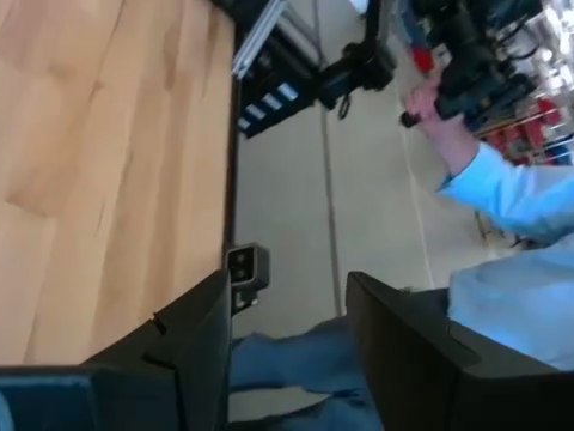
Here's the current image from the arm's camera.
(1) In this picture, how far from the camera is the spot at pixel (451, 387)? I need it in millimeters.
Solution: 61 millimeters
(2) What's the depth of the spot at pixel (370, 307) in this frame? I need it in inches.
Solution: 3.5 inches
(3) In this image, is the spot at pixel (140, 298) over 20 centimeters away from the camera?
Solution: yes
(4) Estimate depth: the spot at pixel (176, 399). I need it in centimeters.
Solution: 5.4 centimeters
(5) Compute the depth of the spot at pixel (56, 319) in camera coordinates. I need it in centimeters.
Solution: 28.6 centimeters
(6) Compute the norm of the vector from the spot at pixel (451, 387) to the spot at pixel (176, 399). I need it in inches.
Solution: 1.6 inches
